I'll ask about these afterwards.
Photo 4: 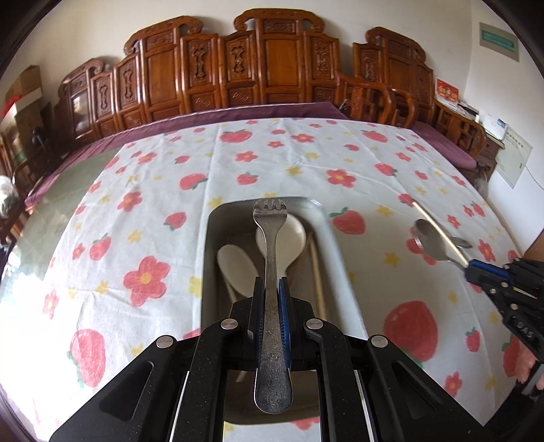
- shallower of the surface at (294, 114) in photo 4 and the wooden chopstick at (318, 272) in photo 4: wooden chopstick at (318, 272) in photo 4
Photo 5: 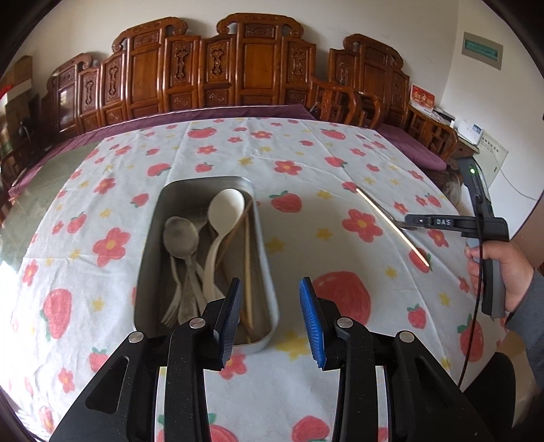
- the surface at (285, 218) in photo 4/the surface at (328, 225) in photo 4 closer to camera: surface at (285, 218) in photo 4
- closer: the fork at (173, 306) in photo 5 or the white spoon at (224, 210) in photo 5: fork
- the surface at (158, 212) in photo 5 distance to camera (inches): 8.8
